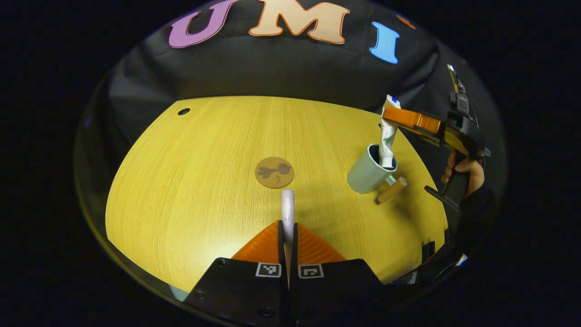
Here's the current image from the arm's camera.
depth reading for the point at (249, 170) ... 33.2 centimeters
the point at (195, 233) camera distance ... 20.8 centimeters
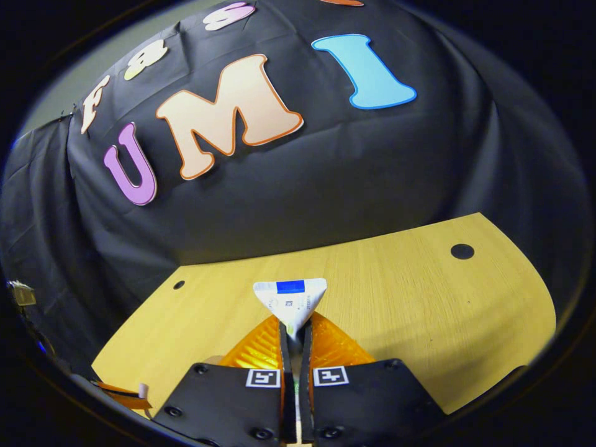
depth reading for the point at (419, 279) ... 30.0 centimeters
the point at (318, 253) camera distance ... 51.7 centimeters
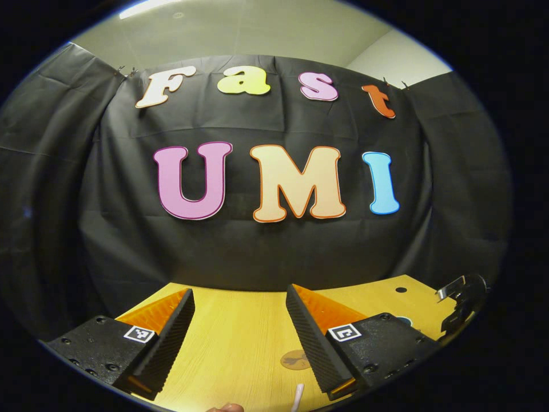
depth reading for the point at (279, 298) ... 61.9 centimeters
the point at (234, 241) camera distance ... 60.5 centimeters
